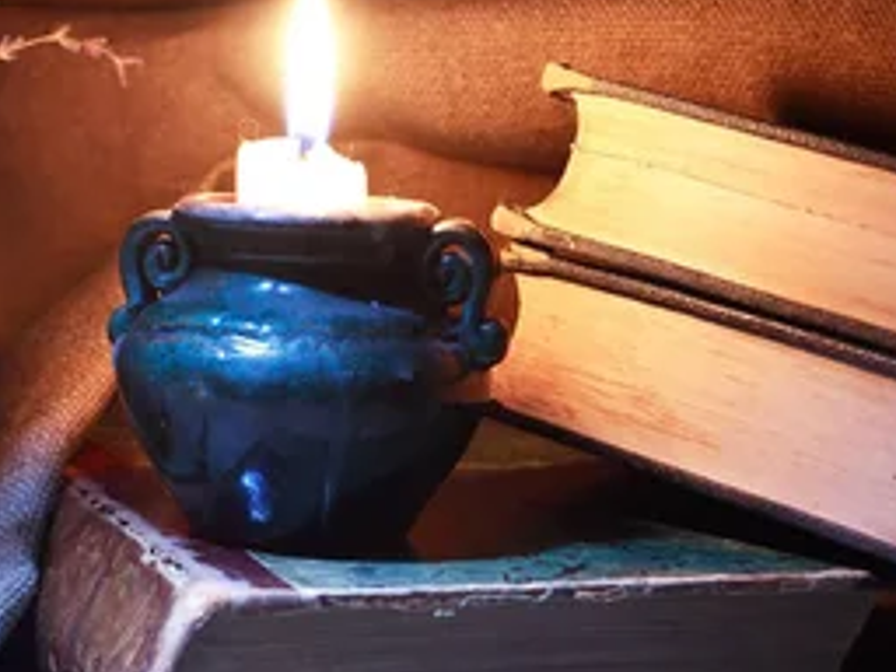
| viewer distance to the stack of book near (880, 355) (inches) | 30.4 |
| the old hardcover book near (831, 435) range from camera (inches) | 30.6 |
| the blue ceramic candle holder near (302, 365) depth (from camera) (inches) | 30.0 |
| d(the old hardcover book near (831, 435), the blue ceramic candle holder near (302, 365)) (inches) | 4.4 |
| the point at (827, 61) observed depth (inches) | 33.5 |
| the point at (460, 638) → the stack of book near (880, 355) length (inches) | 4.2 |
